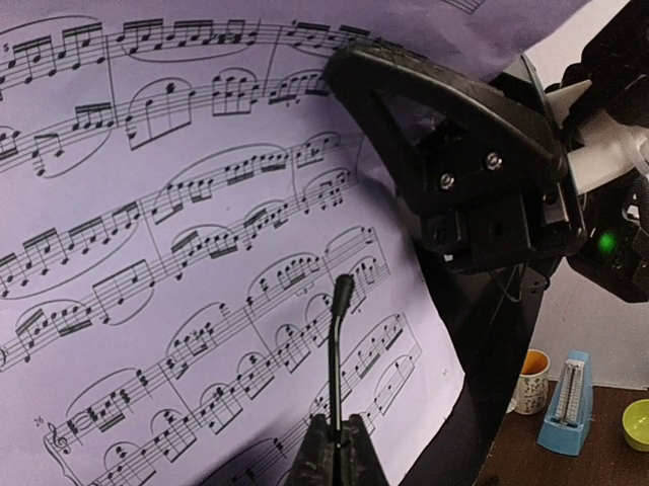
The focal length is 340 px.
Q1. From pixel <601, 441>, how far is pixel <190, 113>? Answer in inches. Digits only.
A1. 30.4

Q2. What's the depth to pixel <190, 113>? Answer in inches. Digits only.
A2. 3.3

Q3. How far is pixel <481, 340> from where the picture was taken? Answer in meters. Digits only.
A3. 0.206

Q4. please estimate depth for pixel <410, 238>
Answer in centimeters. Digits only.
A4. 17.0

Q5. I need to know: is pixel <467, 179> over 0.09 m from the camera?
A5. Yes

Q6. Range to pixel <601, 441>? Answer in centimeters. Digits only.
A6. 44.3

